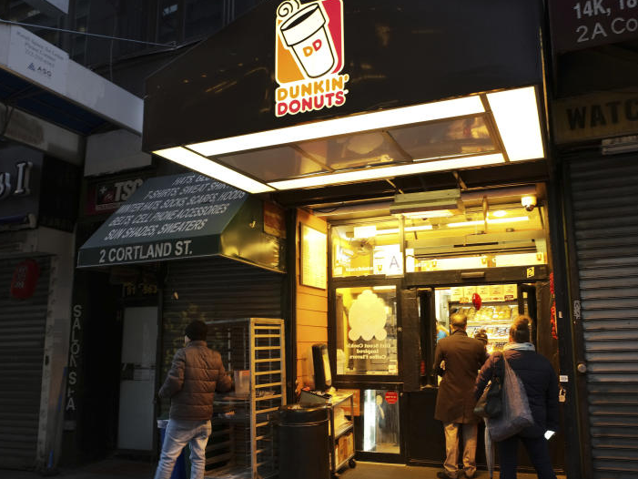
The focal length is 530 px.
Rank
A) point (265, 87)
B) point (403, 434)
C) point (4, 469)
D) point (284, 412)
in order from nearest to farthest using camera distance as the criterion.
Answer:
point (265, 87) < point (284, 412) < point (403, 434) < point (4, 469)

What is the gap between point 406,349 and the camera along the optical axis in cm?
701

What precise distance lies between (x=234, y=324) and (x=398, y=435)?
8.68 feet

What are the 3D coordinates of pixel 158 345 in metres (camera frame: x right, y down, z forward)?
(-2.28, 1.52, 7.79)

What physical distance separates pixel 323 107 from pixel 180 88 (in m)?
1.49

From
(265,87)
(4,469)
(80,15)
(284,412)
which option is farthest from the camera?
(80,15)

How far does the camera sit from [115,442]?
28.0 feet

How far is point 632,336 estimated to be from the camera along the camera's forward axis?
488cm

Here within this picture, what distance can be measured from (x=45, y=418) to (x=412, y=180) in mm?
6359

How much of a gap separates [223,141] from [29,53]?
3.19 meters

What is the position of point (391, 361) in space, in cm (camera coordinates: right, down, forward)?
(100, 166, 719)

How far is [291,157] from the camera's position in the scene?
5412 mm

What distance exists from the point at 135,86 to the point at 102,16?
2196mm

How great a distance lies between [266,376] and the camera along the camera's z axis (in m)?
6.73

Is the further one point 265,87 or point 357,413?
point 357,413

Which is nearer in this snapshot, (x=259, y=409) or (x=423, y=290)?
(x=259, y=409)

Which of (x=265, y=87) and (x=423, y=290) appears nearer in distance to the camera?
(x=265, y=87)

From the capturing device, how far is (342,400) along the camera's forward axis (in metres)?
6.51

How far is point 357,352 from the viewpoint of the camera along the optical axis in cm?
744

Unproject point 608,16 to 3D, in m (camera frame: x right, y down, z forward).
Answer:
(2.25, -1.73, 4.06)

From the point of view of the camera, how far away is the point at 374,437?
7.10 meters

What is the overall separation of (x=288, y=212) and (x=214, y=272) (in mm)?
1402

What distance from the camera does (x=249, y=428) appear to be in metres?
5.83
